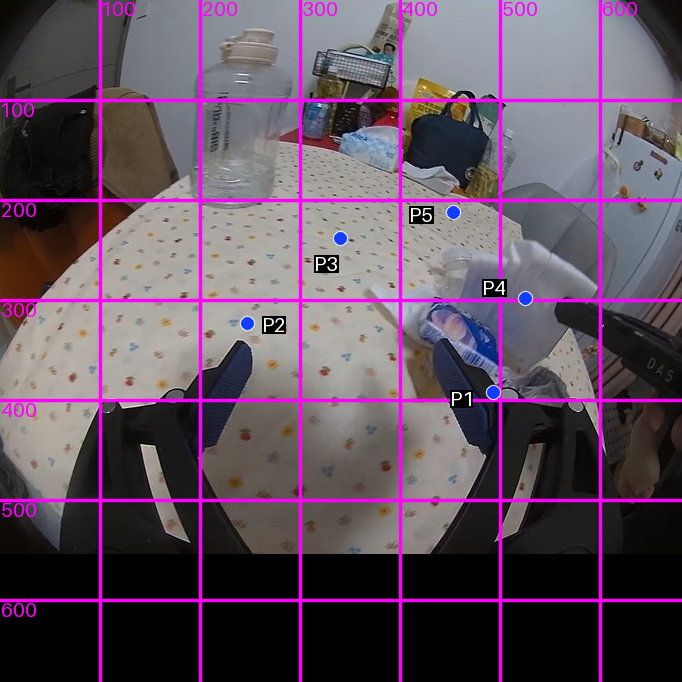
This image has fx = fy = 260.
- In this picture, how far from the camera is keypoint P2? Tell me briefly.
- 7.5 in, roughly.
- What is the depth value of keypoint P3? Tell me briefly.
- Somewhere near 12.1 in.
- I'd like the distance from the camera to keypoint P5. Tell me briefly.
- 19.5 in or so.
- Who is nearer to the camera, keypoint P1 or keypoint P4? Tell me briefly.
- Keypoint P1, it seems.
